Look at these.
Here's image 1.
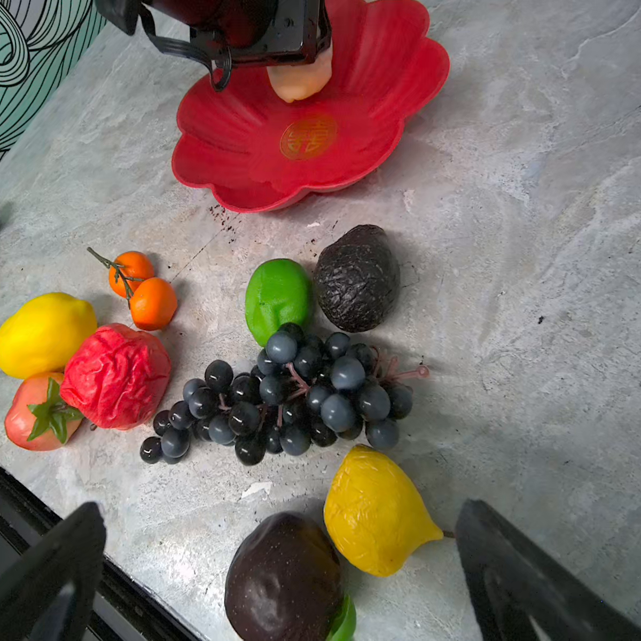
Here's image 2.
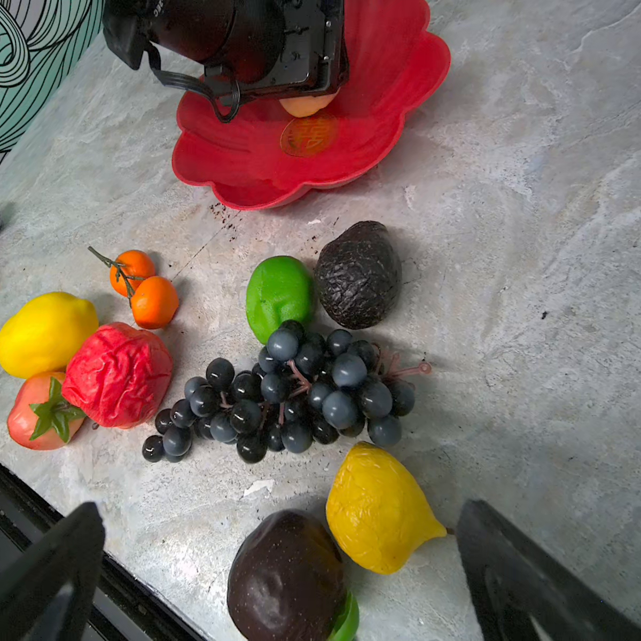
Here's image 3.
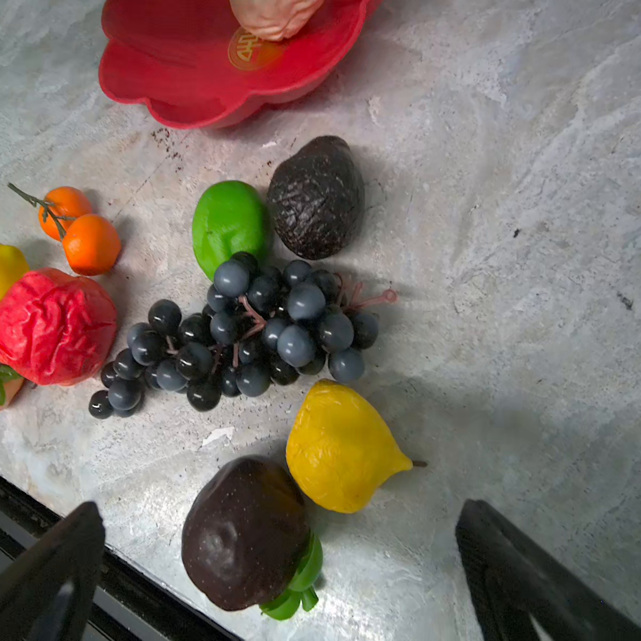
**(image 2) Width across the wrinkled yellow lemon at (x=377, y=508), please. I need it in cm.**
I'd say 4.7 cm.

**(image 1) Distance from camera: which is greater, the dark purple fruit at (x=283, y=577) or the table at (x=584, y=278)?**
the table

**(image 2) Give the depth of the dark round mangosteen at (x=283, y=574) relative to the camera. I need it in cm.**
Its depth is about 16.5 cm.

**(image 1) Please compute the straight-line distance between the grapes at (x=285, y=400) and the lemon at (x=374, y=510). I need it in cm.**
Straight line: 7.5 cm.

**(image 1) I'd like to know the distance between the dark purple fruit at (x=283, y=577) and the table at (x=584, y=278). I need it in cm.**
That's roughly 24.2 cm.

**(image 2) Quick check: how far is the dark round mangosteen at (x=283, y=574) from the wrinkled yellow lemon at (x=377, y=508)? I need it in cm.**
I get 5.2 cm.

